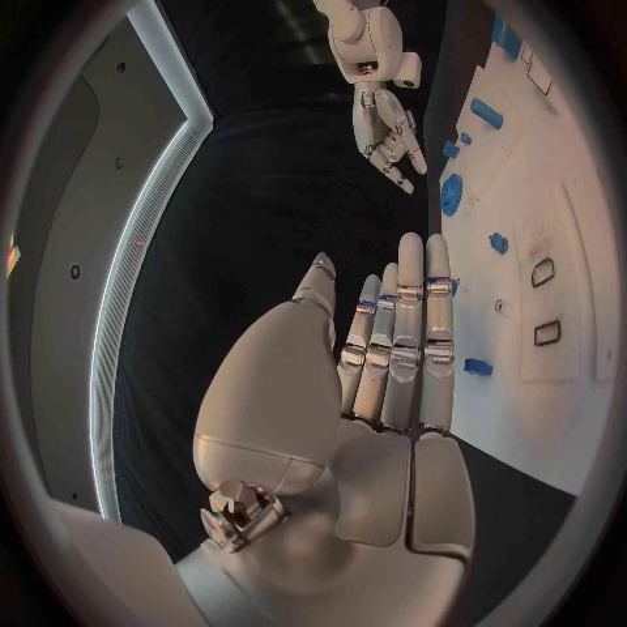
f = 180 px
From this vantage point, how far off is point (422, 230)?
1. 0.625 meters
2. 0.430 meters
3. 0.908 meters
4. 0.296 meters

1. 0.625 meters

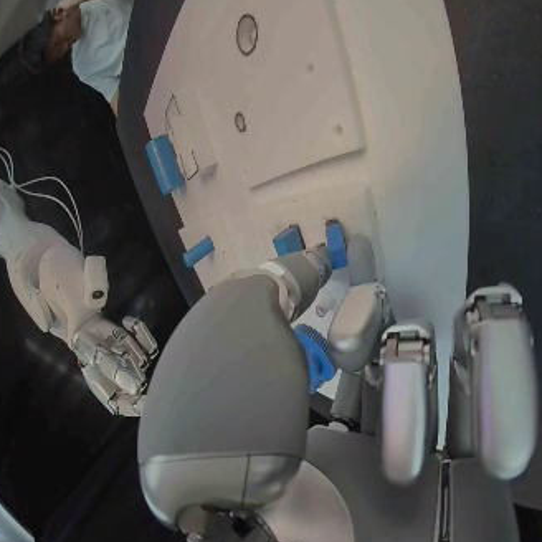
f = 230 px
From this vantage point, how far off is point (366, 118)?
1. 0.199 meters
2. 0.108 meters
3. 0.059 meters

2. 0.108 meters

